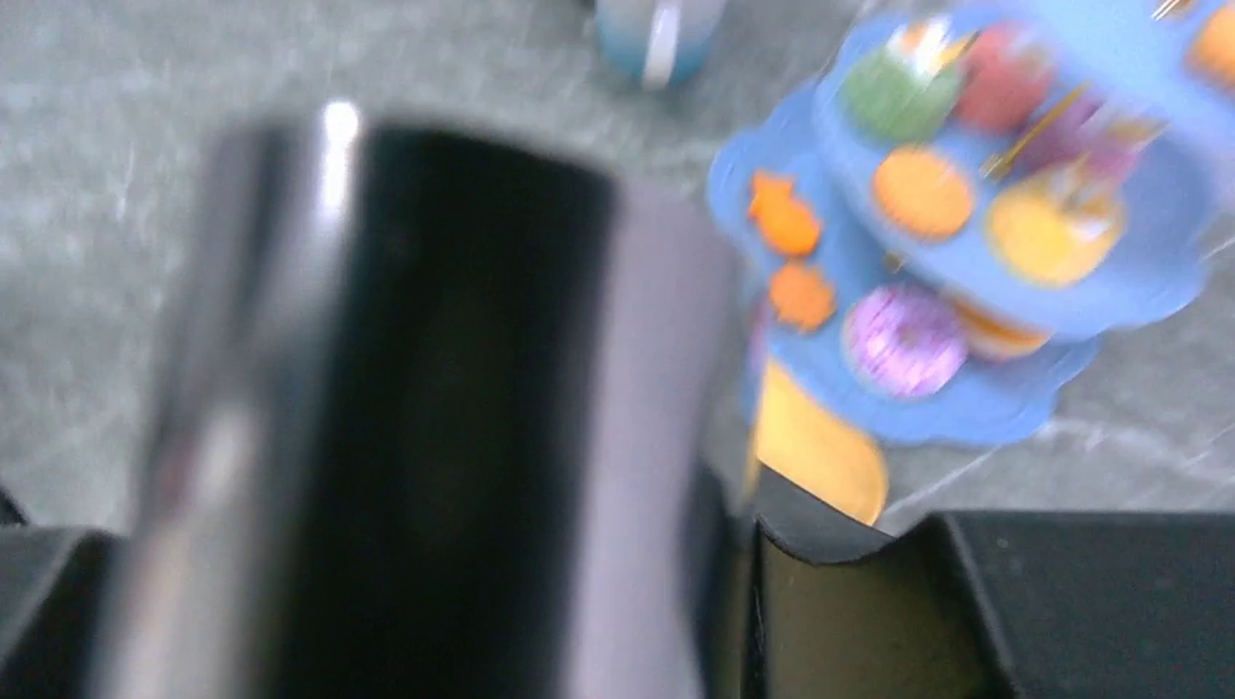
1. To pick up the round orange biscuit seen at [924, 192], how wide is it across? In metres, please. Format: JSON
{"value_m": 0.05}
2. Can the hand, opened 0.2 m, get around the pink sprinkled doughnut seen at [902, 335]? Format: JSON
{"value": true}
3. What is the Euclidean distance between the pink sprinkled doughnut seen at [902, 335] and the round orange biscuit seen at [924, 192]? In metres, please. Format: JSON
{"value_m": 0.09}
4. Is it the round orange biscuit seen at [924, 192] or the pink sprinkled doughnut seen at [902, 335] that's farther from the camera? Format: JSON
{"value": "pink sprinkled doughnut"}
